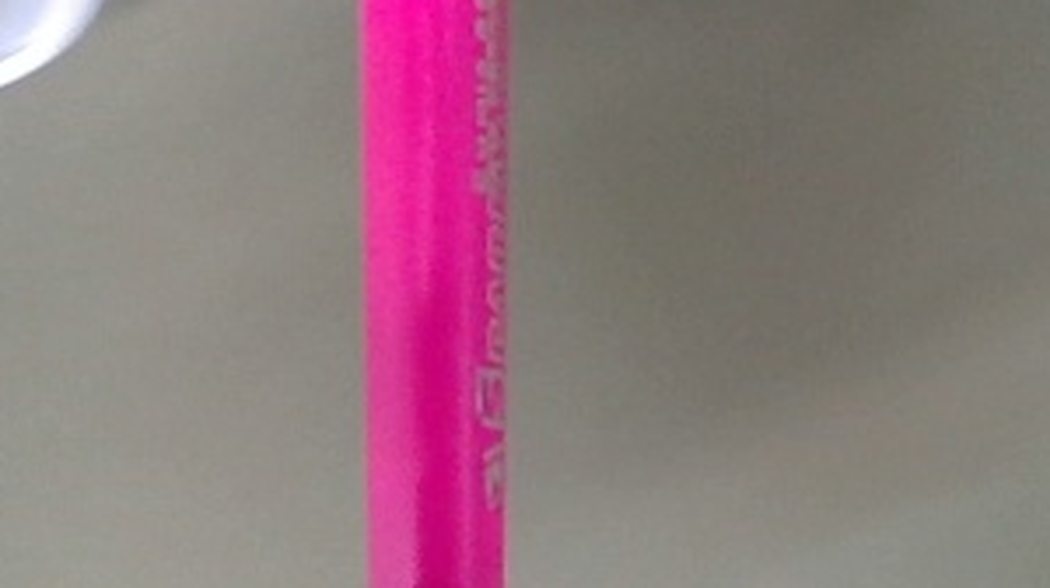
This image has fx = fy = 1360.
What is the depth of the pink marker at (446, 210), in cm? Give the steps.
Actual size: about 1.4 cm
Opposite edges: (365, 210), (505, 210)
Size in the image = 505 - 365 = 140 px
Distance = focal length * actual size / size in the image = 1360 * 1.4 / 140 = 13.6 cm
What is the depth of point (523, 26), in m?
0.393
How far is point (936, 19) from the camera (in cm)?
38.6
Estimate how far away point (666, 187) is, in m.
0.421
